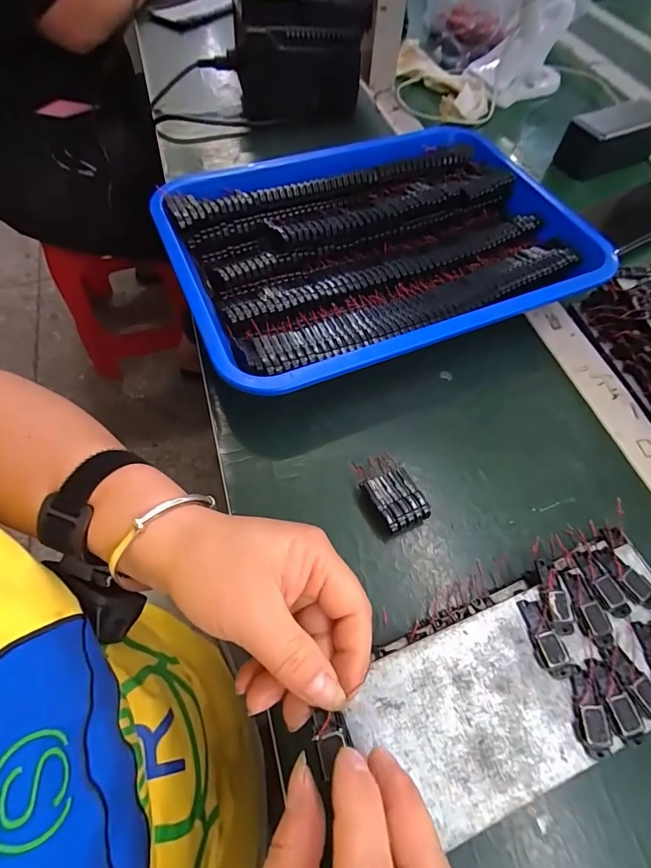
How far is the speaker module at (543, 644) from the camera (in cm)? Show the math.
Edges: (519, 600), (564, 676)
Actual size ≈ 4.8 cm
Apparent size = sqrt((564 - 519)^2 + (676 - 600)^2) = 88 px
Focal length ≈ 420 px
Depth = focal length * actual size / apparent size = 420 * 4.8 / 88 = 22.9 cm
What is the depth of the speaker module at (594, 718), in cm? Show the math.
Edges: (576, 670), (601, 758)
Actual size ≈ 4.6 cm
Apparent size = sqrt((601 - 576)^2 + (758 - 670)^2) = 91 px
Depth = focal length * actual size / apparent size = 420 * 4.6 / 91 = 21.2 cm
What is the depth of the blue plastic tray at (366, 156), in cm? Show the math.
Edges: (213, 369), (604, 237)
Actual size ≈ 38.0 cm
Apparent size = sqrt((604 - 213)^2 + (369 - 237)^2) = 413 px
Depth = focal length * actual size / apparent size = 420 * 38.0 / 413 = 38.6 cm
